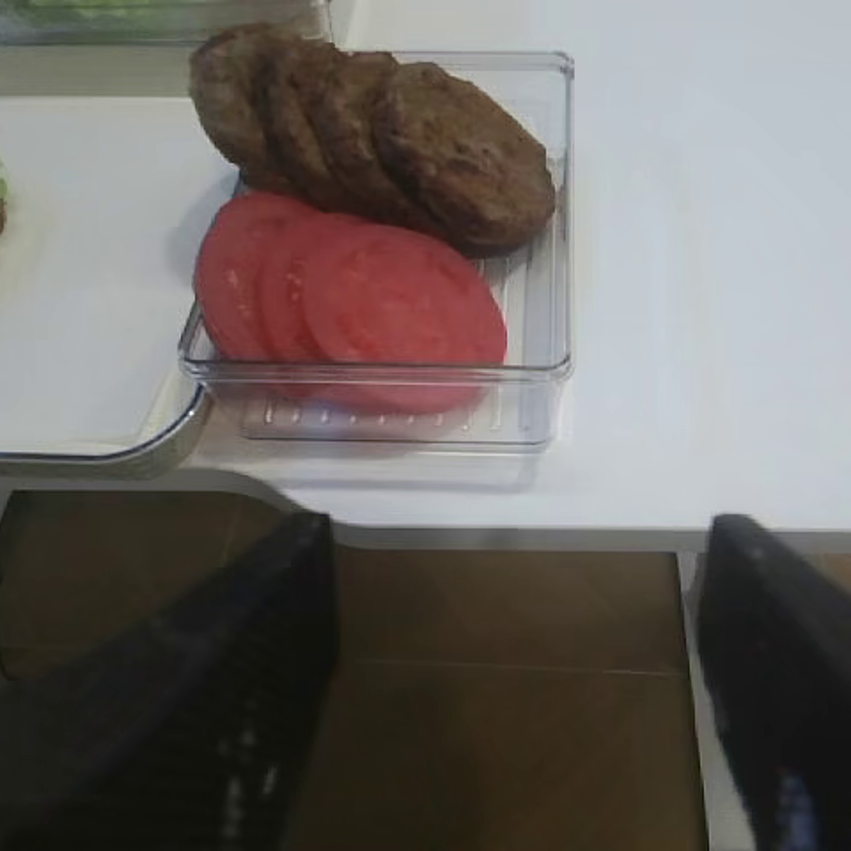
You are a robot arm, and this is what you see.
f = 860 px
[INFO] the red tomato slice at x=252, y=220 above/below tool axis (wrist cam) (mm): 12 up
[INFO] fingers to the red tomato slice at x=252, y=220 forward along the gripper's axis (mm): 217
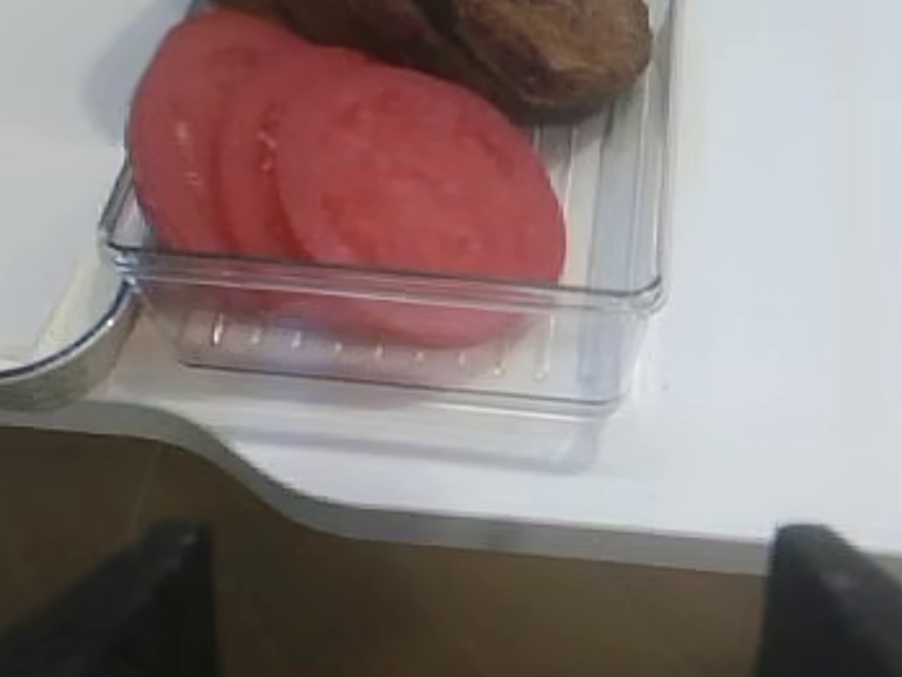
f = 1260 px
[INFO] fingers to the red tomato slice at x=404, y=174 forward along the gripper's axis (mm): 212
